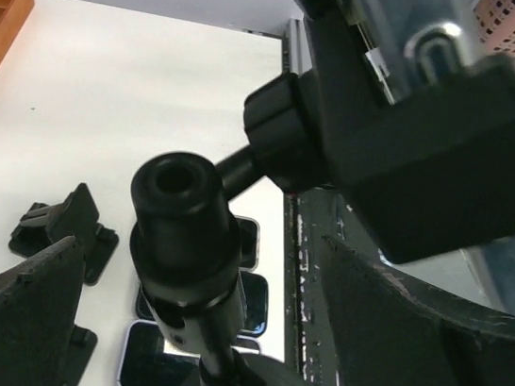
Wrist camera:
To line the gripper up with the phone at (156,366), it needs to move 4.9 cm to the left.
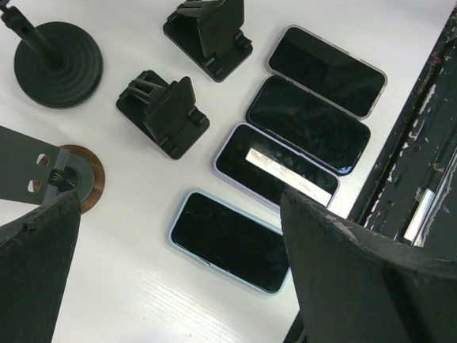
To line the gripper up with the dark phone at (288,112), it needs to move 13.9 cm to the right.
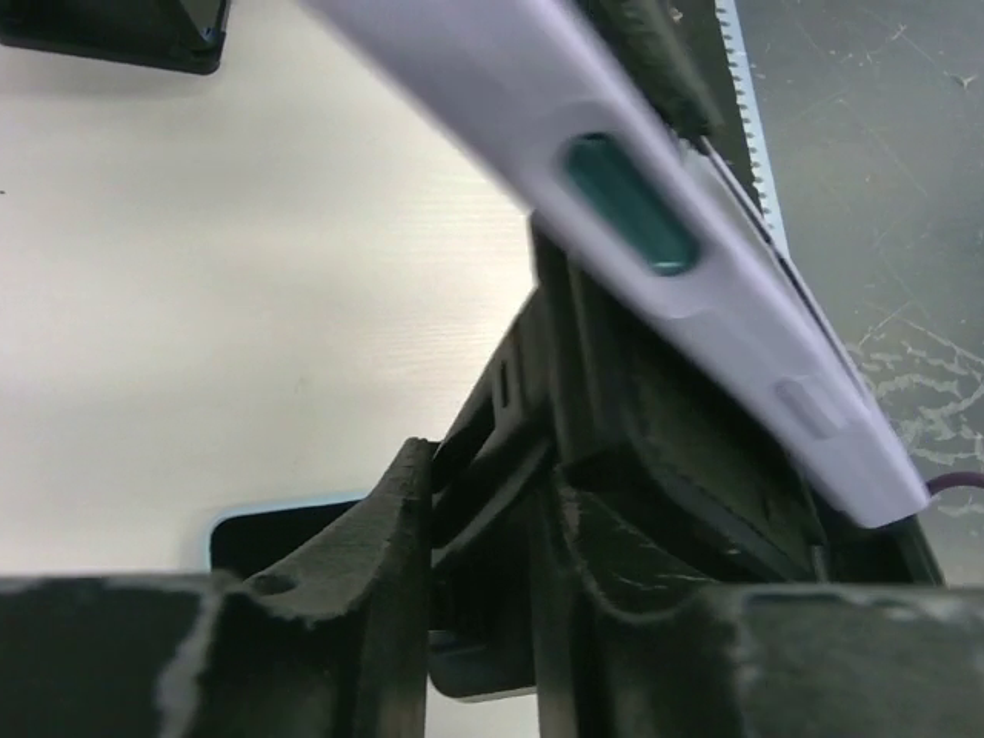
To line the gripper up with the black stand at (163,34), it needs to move 17.4 cm to the left.
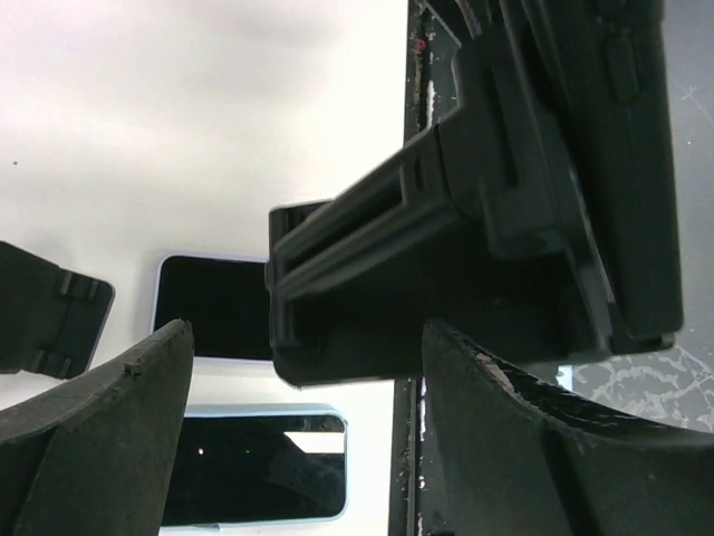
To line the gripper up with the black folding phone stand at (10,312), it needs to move 16.3 cm to the left.
